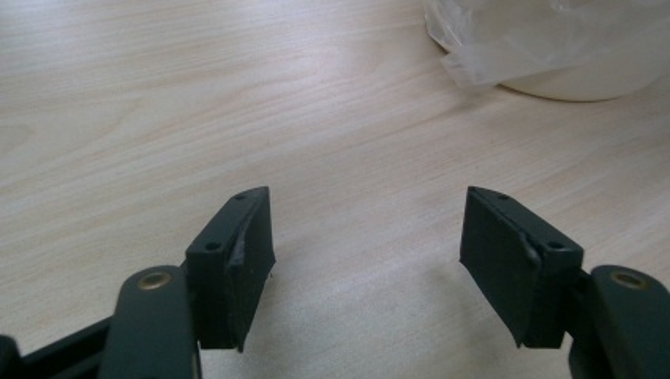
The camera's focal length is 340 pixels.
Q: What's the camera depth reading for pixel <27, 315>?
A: 105 mm
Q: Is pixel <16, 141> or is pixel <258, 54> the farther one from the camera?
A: pixel <258, 54>
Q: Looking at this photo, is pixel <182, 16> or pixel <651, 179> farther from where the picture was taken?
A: pixel <182, 16>
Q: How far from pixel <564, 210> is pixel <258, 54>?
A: 162 mm
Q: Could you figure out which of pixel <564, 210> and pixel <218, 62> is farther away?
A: pixel <218, 62>
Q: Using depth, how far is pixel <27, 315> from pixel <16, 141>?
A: 81 mm
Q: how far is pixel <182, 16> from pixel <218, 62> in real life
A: 53 mm
